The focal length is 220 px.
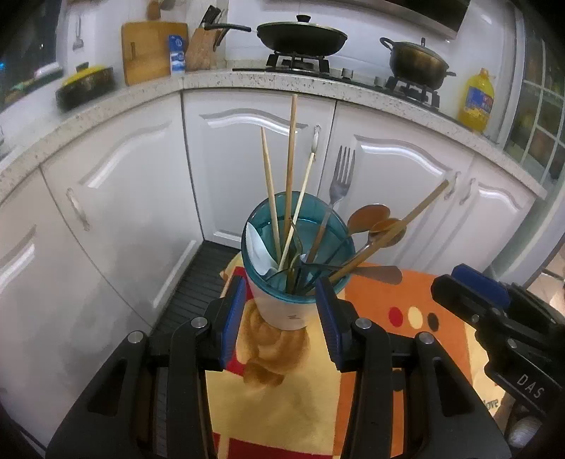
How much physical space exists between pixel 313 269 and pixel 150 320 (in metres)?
0.688

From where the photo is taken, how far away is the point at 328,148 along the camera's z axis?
0.556 meters

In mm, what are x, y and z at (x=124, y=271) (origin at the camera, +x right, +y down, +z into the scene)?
(-422, 110, 477)

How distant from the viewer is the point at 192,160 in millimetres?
681

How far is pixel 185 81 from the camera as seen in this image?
1.524ft

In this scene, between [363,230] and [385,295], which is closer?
[363,230]

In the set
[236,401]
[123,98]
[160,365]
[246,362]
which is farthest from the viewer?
[123,98]

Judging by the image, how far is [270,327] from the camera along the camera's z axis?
0.274m

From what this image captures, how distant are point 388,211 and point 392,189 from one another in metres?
0.464

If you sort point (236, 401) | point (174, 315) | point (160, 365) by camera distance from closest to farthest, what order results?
point (160, 365) → point (236, 401) → point (174, 315)

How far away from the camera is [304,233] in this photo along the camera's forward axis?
26.3cm

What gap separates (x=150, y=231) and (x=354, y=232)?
0.584 meters

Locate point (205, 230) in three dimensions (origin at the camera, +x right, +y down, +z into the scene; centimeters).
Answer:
(-32.6, -0.3, 92.4)

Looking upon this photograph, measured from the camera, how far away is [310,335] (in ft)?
0.881

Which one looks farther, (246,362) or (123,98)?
(123,98)

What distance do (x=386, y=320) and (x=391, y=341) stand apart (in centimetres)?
26.7

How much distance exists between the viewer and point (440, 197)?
0.542m

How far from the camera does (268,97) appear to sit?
1.602ft

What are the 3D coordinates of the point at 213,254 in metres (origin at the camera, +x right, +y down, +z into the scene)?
(-0.299, 0.106, 0.957)

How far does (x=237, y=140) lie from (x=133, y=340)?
621 millimetres

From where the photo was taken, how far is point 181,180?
67.6cm

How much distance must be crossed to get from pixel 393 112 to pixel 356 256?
428mm

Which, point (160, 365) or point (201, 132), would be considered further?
point (201, 132)
